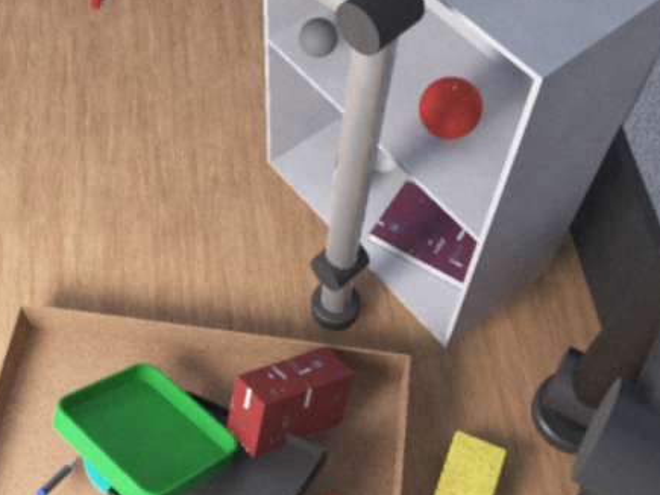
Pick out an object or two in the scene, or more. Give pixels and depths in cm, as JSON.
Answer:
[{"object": "book", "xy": [425, 236], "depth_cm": 154.4}, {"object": "tray", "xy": [144, 436], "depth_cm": 127.1}, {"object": "sponge", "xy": [468, 480], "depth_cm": 133.7}]

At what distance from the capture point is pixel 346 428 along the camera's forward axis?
4.592ft

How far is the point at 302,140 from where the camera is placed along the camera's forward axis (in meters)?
1.65

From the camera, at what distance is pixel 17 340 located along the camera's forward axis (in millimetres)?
1398

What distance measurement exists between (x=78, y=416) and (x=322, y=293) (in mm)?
416

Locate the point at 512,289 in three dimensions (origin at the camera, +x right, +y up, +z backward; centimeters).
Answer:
(28.2, -6.4, -148.9)

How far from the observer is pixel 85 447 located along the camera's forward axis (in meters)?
1.19

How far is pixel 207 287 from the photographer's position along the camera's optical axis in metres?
1.51

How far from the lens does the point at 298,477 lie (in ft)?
4.18

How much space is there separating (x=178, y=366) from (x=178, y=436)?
0.16m

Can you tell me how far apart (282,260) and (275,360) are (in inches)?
7.11

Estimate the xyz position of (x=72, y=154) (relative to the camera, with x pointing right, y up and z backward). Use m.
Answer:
(-0.465, 0.168, -1.632)

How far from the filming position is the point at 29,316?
4.677 feet

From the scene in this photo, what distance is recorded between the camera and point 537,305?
1.52 meters

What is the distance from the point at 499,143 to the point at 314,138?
18.28 inches
